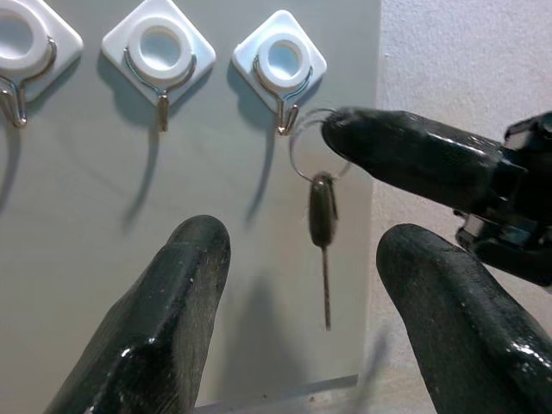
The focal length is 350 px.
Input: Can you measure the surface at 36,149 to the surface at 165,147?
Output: 6.0cm
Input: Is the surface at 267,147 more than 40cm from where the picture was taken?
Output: no
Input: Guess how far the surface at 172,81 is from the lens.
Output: 17.6cm
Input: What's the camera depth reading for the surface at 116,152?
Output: 17.9cm
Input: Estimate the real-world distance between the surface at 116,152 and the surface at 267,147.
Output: 8.1cm
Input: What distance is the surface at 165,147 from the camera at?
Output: 18.6cm
